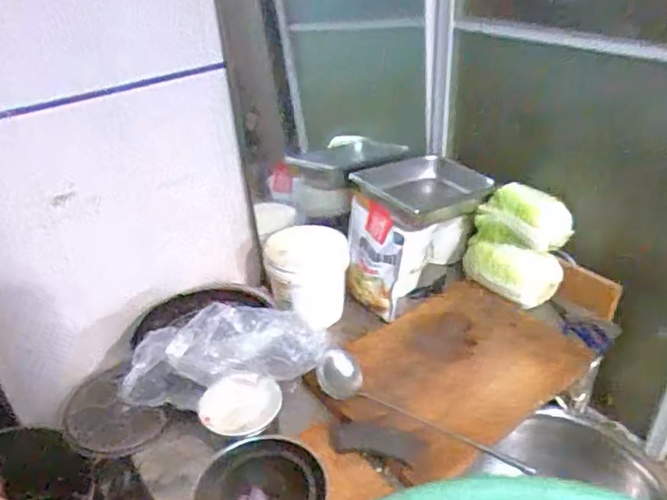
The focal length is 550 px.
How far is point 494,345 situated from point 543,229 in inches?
12.98

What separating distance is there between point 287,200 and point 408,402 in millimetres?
702

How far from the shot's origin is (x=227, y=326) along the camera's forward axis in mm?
1103

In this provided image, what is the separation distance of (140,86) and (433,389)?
886 mm

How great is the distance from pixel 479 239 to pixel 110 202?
91.8 cm

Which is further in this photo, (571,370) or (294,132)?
(294,132)

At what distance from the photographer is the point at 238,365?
3.261ft

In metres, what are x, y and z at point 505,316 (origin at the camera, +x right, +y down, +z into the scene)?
(0.431, 0.165, 1.367)

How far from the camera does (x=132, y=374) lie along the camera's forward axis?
102.4 centimetres

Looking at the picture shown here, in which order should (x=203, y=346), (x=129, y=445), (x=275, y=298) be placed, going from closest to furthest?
1. (x=203, y=346)
2. (x=129, y=445)
3. (x=275, y=298)

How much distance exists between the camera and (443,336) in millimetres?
1331

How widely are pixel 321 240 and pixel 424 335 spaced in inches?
13.74

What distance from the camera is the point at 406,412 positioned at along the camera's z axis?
3.665 ft

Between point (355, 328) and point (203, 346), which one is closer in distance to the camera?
point (203, 346)

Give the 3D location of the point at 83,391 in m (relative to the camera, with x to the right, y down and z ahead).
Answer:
(-0.562, 0.318, 1.232)

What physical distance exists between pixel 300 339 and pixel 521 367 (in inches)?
19.60

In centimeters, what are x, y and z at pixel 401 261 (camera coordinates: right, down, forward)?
(16.7, 2.9, 134.0)

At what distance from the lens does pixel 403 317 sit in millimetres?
1392

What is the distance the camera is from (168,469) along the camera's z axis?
1083mm

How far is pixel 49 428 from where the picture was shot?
3.895 feet

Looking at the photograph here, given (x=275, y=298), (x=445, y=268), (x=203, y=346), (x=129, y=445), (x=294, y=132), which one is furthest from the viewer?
(x=294, y=132)

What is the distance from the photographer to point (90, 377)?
1237 mm

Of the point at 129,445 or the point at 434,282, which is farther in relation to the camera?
the point at 434,282
